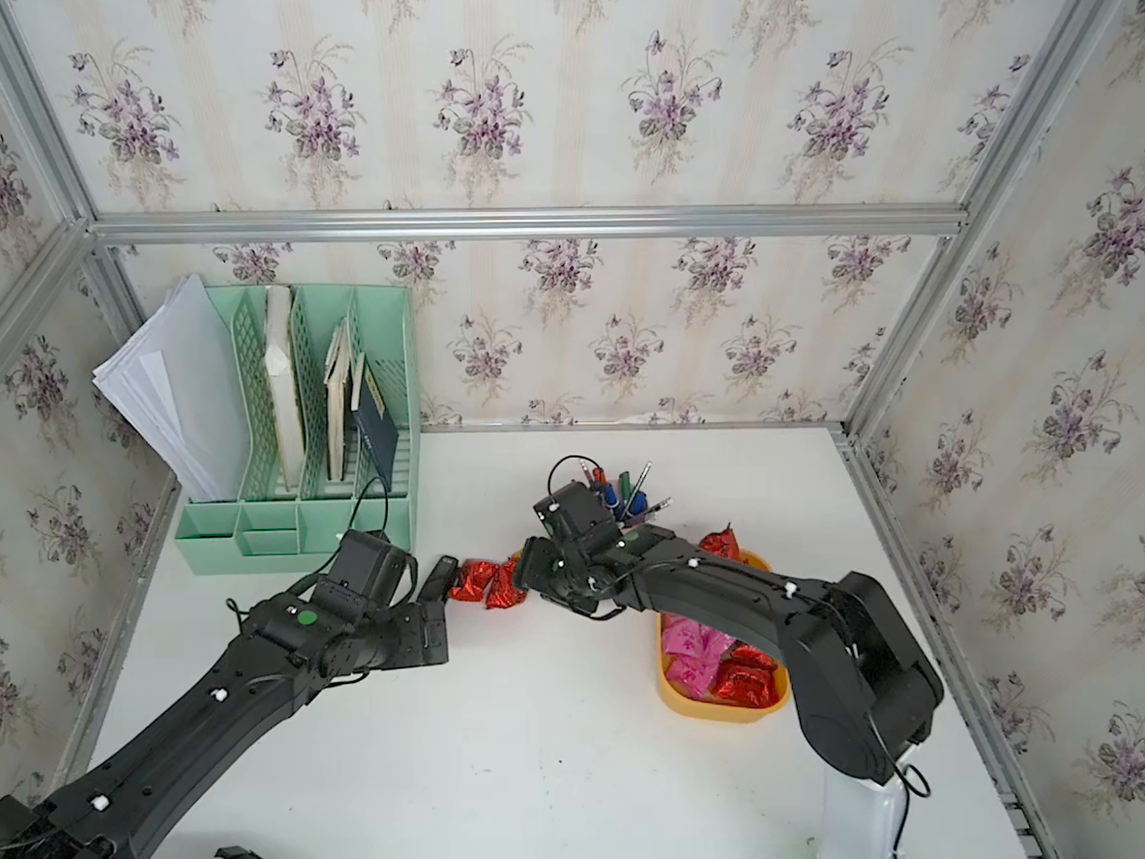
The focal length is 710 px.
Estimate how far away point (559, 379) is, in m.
1.211
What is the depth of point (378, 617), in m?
0.702
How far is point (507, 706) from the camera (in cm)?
98.5
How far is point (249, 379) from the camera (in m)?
1.068
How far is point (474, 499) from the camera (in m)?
1.135
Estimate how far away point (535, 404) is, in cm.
125.0
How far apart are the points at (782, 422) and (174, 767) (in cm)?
115.1
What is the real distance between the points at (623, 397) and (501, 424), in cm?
22.2
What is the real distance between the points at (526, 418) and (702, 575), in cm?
69.3
